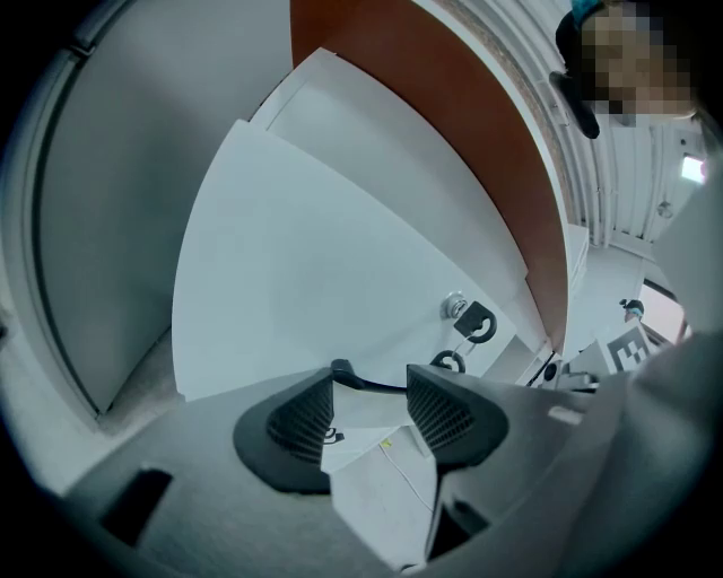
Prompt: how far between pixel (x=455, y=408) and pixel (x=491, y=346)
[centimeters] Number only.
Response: 12

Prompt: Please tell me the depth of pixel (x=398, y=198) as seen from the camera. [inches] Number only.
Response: 4

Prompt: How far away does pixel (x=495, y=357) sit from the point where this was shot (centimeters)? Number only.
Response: 15

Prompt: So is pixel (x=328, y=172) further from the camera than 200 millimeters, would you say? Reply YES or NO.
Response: NO

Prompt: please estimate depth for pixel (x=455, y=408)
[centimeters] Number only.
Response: 5

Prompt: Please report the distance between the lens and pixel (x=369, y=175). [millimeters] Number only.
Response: 94

